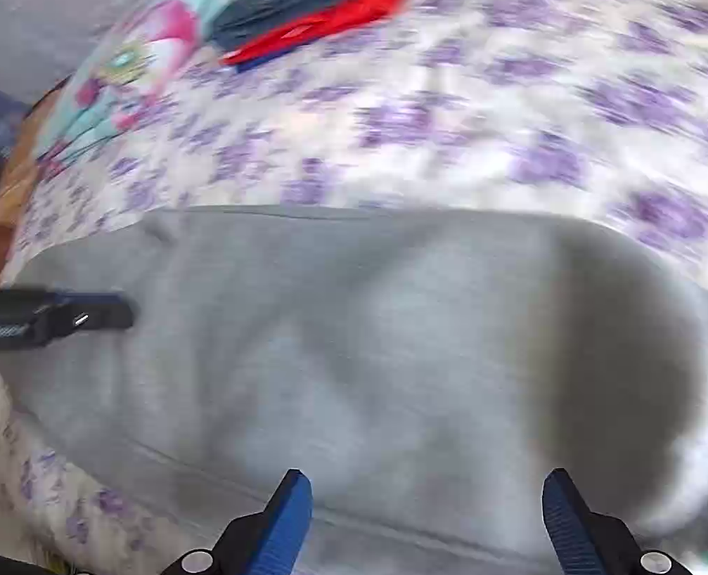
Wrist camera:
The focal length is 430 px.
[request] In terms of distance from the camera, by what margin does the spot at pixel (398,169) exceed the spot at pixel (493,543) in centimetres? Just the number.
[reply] 12.8
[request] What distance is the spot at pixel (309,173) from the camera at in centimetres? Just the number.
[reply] 30.9
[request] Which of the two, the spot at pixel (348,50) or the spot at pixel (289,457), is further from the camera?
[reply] spot at pixel (348,50)
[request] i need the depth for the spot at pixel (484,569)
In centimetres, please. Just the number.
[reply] 14.1
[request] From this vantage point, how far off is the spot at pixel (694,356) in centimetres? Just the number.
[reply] 12.3
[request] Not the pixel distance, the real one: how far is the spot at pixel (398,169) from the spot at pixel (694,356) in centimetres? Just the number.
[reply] 20.4
